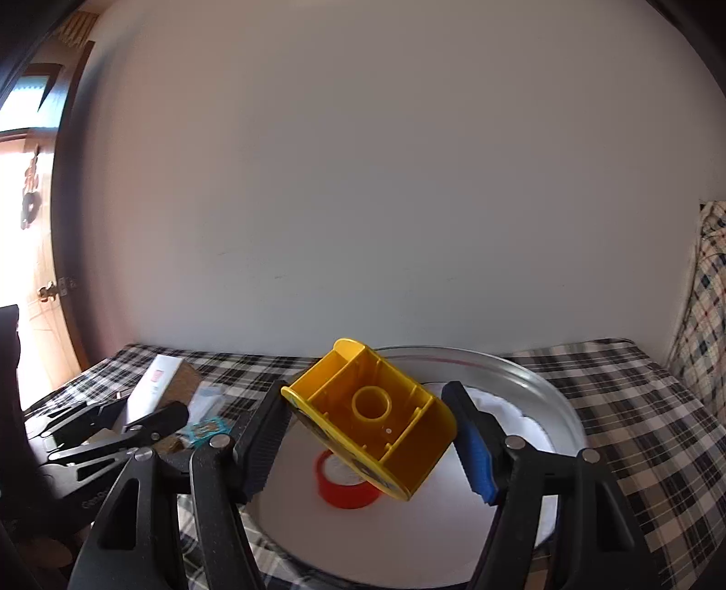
1. Does the tin near (545, 386) lie farther from the camera than the hollow yellow toy block near (372, 418)?
(1) No
(2) Yes
(2)
2. What's nearer the camera in this picture, the teal card near (207, 429) or pixel (213, 216)?
(1) pixel (213, 216)
(2) the teal card near (207, 429)
(2)
3. Please report the distance between the lens and pixel (219, 140).
(1) 64 cm
(2) 39 cm
(3) 24 cm
(2)
4. the depth at pixel (573, 329)?
(1) 20 cm
(2) 36 cm
(3) 11 cm
(2)
5. the camera and pixel (546, 267) more than 60 cm apart?
(1) No
(2) Yes
(1)
6. Depth of pixel (568, 493) from the viewer? Roughly is fine.
5 cm.
7. 19 cm: is pixel (342, 447) farther than that from the camera?
(1) No
(2) Yes
(1)
